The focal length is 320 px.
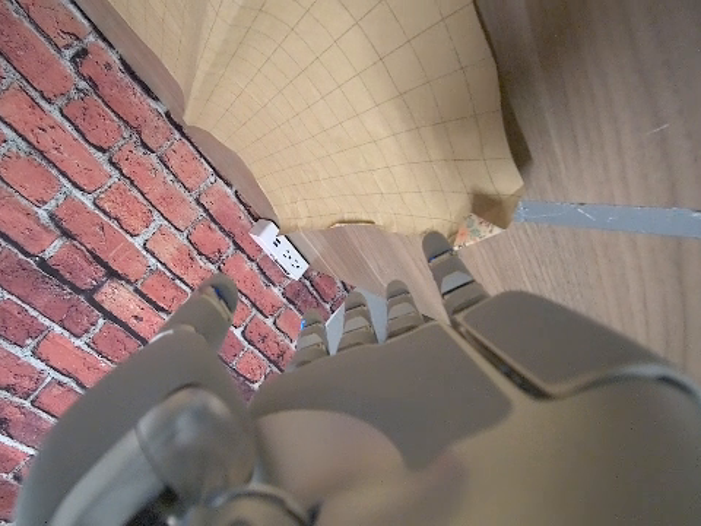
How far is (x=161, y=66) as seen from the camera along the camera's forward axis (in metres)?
0.46

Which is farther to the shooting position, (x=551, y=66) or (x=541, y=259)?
(x=541, y=259)

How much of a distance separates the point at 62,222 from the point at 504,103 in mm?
683

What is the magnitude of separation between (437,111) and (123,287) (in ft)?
2.12

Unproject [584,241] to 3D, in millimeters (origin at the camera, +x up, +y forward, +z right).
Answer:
(12, 233, 146)

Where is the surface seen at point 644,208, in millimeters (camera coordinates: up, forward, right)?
(26, 194, 149)

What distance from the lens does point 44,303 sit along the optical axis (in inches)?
20.38

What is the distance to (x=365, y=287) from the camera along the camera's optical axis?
60.6 centimetres

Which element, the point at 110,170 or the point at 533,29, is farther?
the point at 110,170

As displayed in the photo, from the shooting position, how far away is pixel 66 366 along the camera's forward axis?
0.55 metres

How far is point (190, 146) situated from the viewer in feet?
2.07

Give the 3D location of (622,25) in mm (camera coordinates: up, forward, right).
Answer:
(83, 145, 102)

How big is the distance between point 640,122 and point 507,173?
0.184ft

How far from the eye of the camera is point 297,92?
296mm

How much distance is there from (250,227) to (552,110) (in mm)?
650

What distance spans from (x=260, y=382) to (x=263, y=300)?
0.20m

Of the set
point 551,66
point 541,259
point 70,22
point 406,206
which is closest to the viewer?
point 551,66

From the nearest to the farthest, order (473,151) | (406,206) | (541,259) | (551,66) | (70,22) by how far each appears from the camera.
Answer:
(551,66)
(473,151)
(541,259)
(406,206)
(70,22)

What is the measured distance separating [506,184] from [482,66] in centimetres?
6.4

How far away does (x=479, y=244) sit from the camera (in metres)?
0.30

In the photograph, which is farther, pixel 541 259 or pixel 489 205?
pixel 541 259

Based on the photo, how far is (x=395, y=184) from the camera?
30.7cm

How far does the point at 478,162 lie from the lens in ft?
0.72
